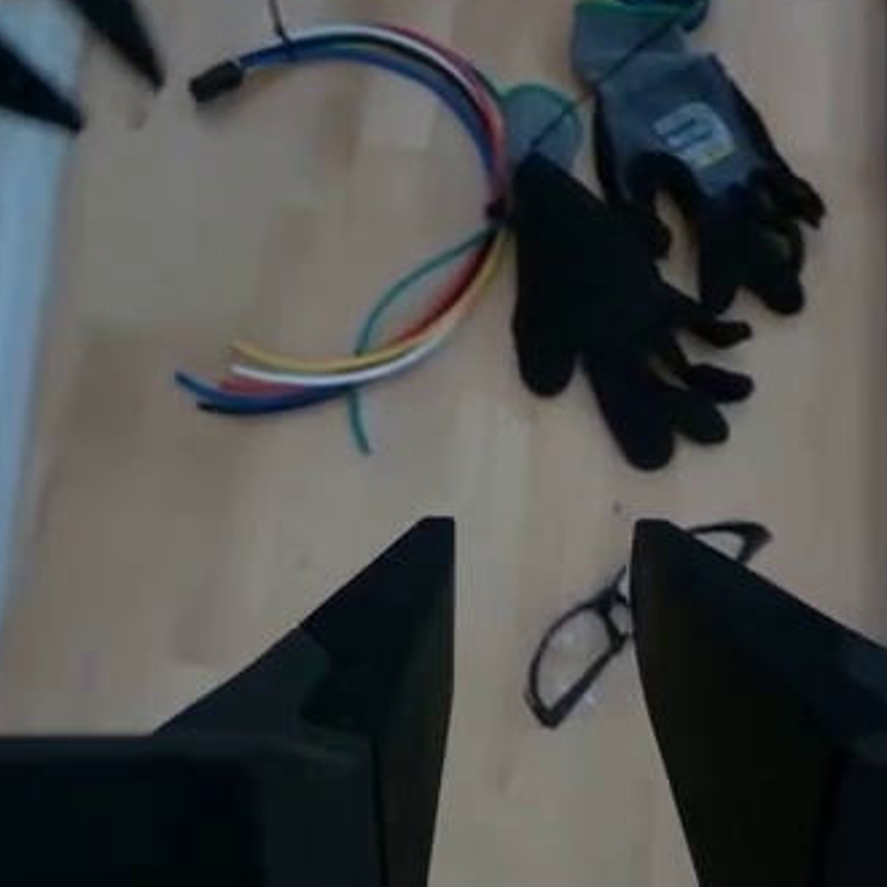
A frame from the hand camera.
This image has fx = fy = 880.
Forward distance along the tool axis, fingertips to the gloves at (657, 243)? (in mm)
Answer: 434 millimetres
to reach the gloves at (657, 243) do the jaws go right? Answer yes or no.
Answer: Yes
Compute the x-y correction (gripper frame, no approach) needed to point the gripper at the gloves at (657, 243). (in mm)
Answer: Right 107 millimetres, down 40 millimetres
